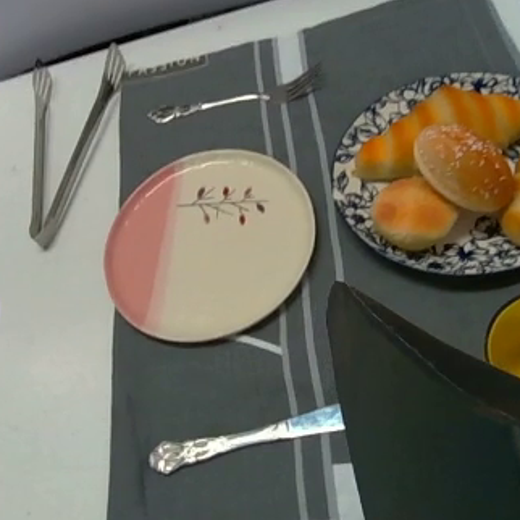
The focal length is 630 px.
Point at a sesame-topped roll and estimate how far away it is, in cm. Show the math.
Pixel: (464, 165)
Edges: (415, 143), (512, 194)
Size in the image = √((512 - 415)² + (194 - 143)²) = 110 px
True size ≈ 8.2 cm
Depth = focal length × true size / size in the image = 630 × 8.2 / 110 = 47.0 cm
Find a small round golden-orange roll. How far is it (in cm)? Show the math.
Pixel: (414, 213)
Edges: (382, 192), (440, 241)
Size in the image = √((440 - 382)² + (241 - 192)²) = 76 px
True size ≈ 6.1 cm
Depth = focal length × true size / size in the image = 630 × 6.1 / 76 = 50.6 cm
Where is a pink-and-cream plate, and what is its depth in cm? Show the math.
Pixel: (210, 244)
Edges: (105, 266), (315, 224)
Size in the image = √((315 - 105)² + (266 - 224)²) = 214 px
True size ≈ 20.9 cm
Depth = focal length × true size / size in the image = 630 × 20.9 / 214 = 61.5 cm
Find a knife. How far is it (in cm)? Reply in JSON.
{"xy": [243, 438], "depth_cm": 49.7}
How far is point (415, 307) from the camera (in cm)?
50.6
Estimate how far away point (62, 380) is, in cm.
58.8
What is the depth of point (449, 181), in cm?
48.2
